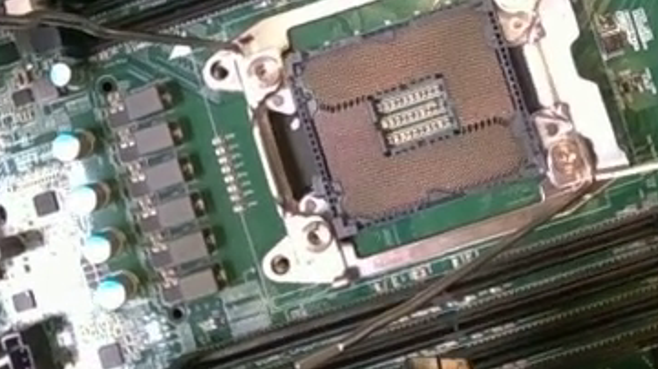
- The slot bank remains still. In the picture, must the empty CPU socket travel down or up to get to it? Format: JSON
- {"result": "down"}
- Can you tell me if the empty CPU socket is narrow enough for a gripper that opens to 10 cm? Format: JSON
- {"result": true}
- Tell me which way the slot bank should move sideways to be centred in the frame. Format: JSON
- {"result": "left"}
